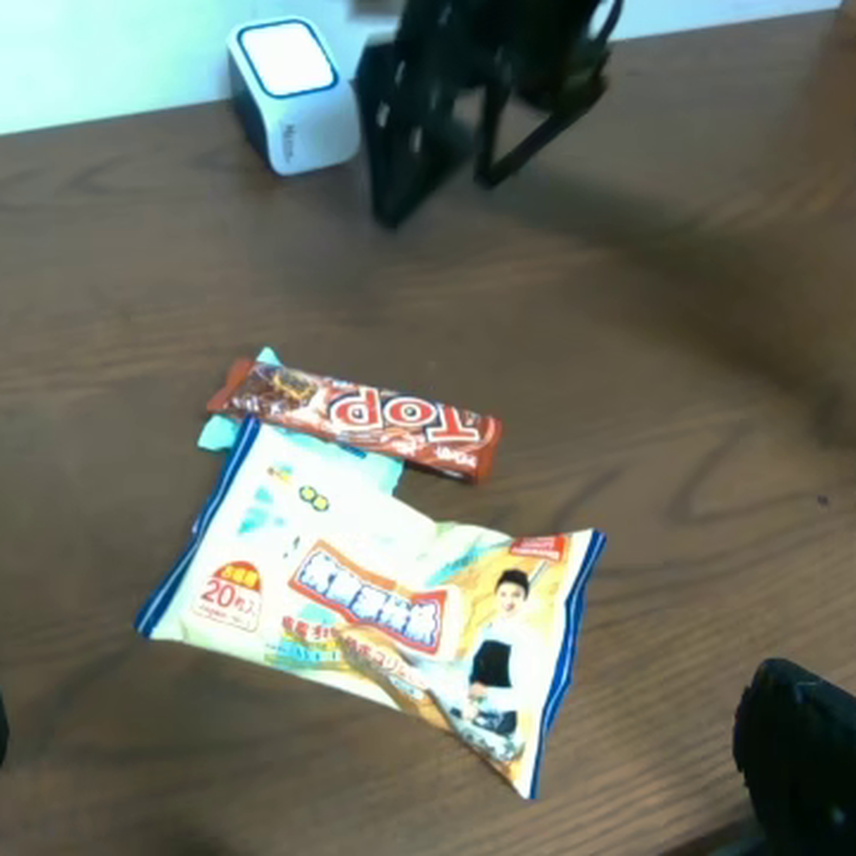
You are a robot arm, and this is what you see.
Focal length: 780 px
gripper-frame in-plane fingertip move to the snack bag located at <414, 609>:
26 millimeters right and 187 millimeters down
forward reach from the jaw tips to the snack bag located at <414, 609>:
247 millimeters
